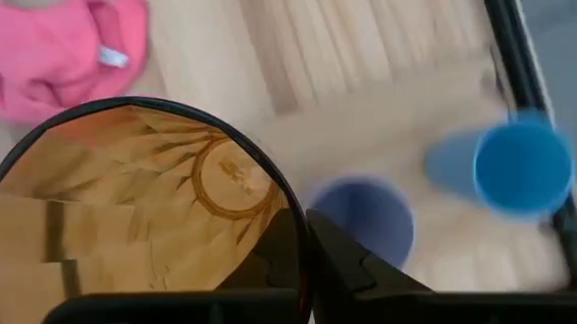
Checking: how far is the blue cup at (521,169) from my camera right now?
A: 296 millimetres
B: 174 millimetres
A
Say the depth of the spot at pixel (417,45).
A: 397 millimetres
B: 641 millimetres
A
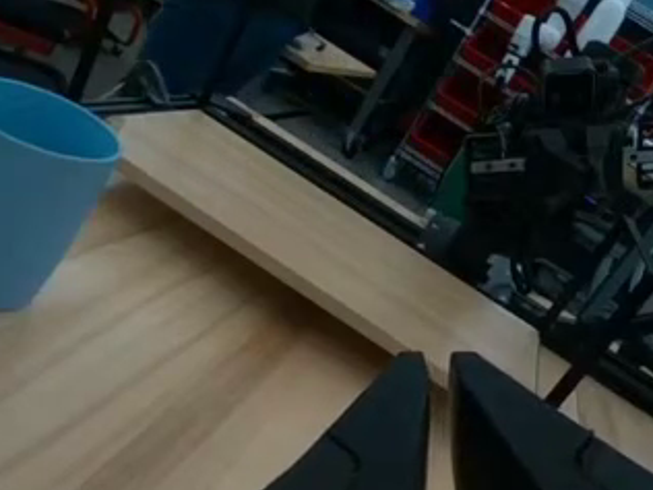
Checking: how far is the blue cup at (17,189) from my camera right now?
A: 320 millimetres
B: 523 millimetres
A
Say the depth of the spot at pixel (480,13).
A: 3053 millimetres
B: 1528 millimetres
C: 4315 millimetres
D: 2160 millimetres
C
